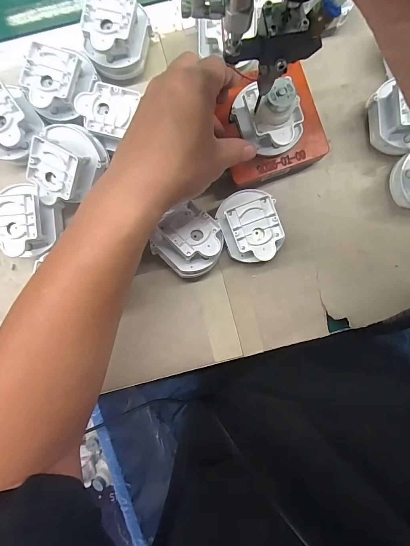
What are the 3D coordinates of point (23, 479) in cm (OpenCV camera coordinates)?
(-11.9, 13.6, 20.4)

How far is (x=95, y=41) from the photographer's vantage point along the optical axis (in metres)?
0.27

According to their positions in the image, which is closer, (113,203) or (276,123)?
(113,203)

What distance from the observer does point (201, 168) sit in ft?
0.70

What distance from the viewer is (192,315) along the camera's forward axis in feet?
1.09

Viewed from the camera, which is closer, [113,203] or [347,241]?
[113,203]

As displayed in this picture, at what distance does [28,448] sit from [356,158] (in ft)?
1.27

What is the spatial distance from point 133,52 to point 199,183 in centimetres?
17.9

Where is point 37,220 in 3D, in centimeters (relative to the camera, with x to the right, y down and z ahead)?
(-15.3, -4.8, 28.2)

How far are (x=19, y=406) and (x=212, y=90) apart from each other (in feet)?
0.80

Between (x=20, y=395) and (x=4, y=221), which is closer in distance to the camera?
(x=20, y=395)

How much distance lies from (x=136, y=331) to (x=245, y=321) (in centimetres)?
11.6

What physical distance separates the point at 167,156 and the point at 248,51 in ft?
0.27

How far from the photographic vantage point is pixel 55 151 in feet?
0.89

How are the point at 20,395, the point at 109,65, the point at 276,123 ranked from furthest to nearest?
1. the point at 109,65
2. the point at 276,123
3. the point at 20,395

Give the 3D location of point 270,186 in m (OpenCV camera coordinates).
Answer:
(0.071, -0.093, 0.327)

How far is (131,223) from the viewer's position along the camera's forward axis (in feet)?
0.64

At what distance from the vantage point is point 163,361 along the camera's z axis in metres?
0.33

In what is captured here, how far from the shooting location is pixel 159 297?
328 millimetres

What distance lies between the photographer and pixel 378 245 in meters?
0.33

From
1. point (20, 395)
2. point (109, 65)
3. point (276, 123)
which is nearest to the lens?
point (20, 395)

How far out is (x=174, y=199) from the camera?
0.21 meters

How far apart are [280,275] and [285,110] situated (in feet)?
0.52
